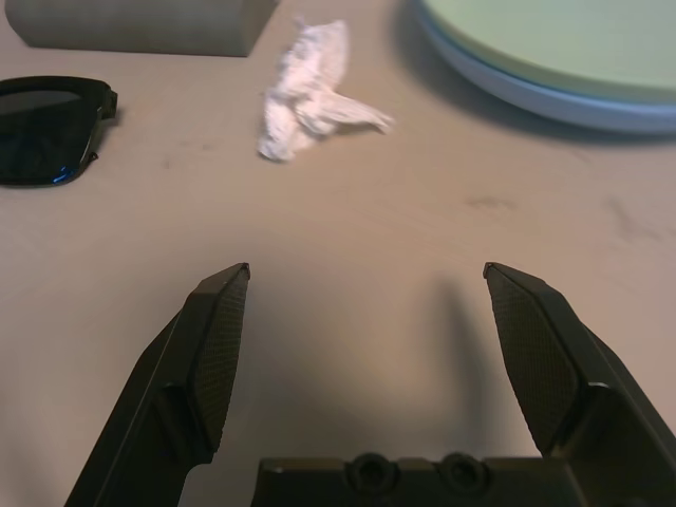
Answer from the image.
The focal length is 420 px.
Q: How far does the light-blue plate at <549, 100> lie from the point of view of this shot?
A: 17.4 centimeters, roughly.
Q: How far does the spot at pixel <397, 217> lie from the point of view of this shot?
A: 16.9 centimeters, roughly.
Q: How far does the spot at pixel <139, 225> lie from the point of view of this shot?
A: 18.2 centimeters, roughly.
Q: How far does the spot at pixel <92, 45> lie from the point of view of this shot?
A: 25.6 centimeters, roughly.
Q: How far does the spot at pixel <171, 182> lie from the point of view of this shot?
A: 19.4 centimeters, roughly.
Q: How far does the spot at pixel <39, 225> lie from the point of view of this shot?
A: 18.9 centimeters, roughly.
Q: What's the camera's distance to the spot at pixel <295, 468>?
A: Around 6.4 centimeters.
